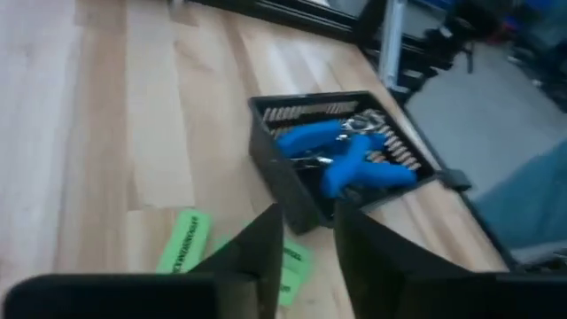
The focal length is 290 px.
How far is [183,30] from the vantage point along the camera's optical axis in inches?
12.78

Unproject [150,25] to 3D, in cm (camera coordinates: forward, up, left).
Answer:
(30.6, 14.7, 14.5)

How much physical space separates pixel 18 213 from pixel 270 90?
0.790 ft

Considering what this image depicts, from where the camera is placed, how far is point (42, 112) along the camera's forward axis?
0.659 feet

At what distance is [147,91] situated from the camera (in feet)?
0.826

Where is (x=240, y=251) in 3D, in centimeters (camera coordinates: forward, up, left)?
(6.6, -2.0, 1.0)

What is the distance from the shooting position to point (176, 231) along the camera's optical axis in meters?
0.184

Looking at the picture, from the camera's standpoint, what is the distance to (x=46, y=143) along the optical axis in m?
0.189

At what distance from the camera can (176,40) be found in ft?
1.016

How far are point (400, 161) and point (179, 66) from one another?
24.2 cm

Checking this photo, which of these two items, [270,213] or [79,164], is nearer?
[270,213]

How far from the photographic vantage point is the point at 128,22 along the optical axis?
29.4cm

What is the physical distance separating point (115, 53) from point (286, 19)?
0.855ft

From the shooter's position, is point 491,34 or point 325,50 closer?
point 325,50

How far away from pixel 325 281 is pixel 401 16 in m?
0.431

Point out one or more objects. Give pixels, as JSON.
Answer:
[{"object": "black mesh tray", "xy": [283, 177]}]

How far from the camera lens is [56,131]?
0.646ft
